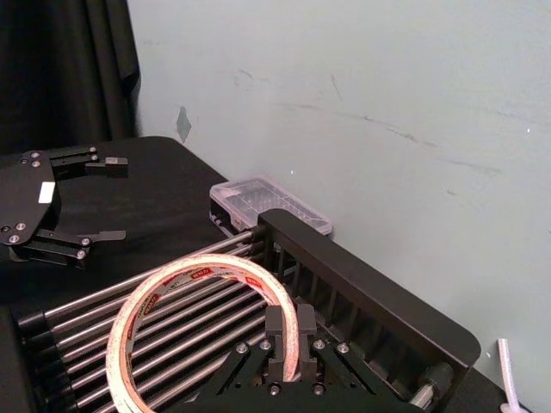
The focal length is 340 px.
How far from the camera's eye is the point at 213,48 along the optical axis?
550 millimetres

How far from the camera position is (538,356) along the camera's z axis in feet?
0.900

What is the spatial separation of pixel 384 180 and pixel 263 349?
0.249 metres

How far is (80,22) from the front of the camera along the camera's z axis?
2.503 ft

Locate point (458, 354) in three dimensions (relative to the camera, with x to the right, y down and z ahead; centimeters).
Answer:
(11.6, 9.2, 21.5)

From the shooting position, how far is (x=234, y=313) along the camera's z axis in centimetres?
32.7

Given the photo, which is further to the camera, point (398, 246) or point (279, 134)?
point (279, 134)

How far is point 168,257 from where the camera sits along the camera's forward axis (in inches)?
16.38

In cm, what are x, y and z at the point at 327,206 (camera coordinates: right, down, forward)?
(6.3, -0.6, 42.9)

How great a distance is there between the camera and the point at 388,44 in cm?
30.7

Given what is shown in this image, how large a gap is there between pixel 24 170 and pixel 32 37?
2.306ft

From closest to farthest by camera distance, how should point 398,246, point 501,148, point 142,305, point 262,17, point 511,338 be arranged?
1. point 142,305
2. point 501,148
3. point 511,338
4. point 398,246
5. point 262,17

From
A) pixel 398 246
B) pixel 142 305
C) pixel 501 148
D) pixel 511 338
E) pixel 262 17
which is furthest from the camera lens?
pixel 262 17

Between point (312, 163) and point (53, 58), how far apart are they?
0.748 metres

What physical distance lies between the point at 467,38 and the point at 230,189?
0.318 m

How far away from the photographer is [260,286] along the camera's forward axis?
0.187m

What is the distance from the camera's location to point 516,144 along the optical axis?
0.247m

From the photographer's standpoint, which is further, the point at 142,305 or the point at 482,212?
the point at 482,212

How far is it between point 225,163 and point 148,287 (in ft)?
1.508

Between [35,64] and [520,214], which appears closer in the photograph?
[520,214]

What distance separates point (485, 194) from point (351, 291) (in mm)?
134

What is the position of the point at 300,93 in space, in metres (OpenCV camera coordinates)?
(0.028, -0.146, 0.417)

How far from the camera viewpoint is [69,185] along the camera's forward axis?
0.561m
